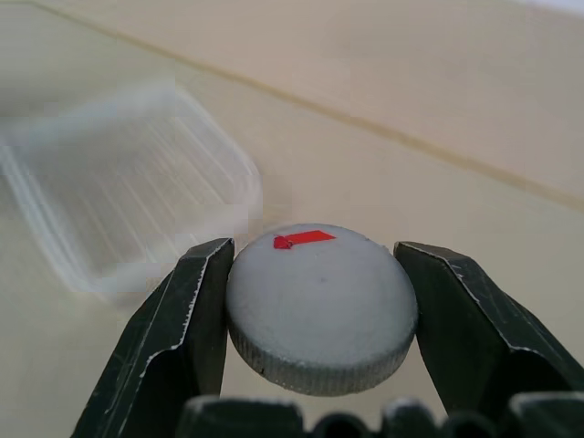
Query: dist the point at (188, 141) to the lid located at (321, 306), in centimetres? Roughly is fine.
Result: 21 centimetres
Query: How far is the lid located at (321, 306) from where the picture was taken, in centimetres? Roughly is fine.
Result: 8 centimetres
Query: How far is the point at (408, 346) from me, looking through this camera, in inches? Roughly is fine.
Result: 3 inches
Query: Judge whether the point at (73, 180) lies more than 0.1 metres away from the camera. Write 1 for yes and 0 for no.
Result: 1
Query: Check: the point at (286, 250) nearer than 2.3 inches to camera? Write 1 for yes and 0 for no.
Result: 0
